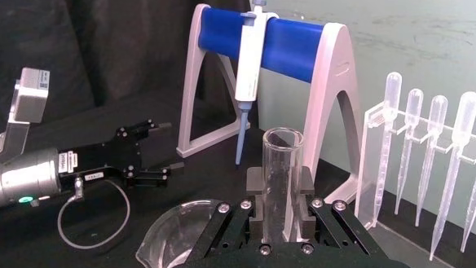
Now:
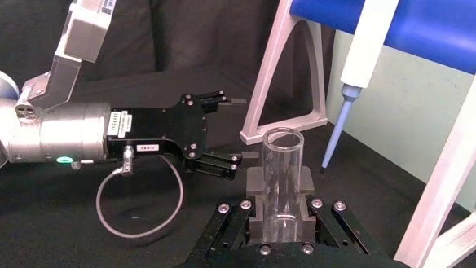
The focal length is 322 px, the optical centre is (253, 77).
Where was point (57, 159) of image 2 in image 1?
[19, 200]
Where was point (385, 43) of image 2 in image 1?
[263, 67]
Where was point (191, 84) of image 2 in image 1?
[130, 113]
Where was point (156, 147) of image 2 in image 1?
[101, 174]
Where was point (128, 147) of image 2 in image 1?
[78, 179]
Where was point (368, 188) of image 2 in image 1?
hidden
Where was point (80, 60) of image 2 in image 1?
[28, 122]
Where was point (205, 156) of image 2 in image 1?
[141, 173]
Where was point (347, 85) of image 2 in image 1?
[240, 101]
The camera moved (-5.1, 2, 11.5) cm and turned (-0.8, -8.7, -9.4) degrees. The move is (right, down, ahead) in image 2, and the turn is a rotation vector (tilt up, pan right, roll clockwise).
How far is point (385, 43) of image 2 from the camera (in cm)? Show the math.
Same point in image 1: (263, 67)
Lens distortion: small
With the camera's turn undone = (263, 67) rotated by (0.8, 8.7, 9.4) degrees = (314, 68)
Disparity in x = 314 − 385 = -71 px
Pixels from centre = 314 − 253 = 61 px
Depth = (focal length × move right − pixels from centre × move ahead) ÷ disparity = (322 × (-5.1) − 61 × 11.5) ÷ (-71) = (-1642.2 − 701.5) ÷ (-71) = -2343.7 ÷ (-71) = 33.0 cm
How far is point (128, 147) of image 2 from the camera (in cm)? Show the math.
Same point in image 1: (78, 179)
Lens distortion: small
With the camera's turn undone = (78, 179) rotated by (0.8, 8.7, 9.4) degrees = (125, 143)
Disparity in y = 143 − 147 = -4 px, too small to triangulate
Depth ≈ 30.6 cm
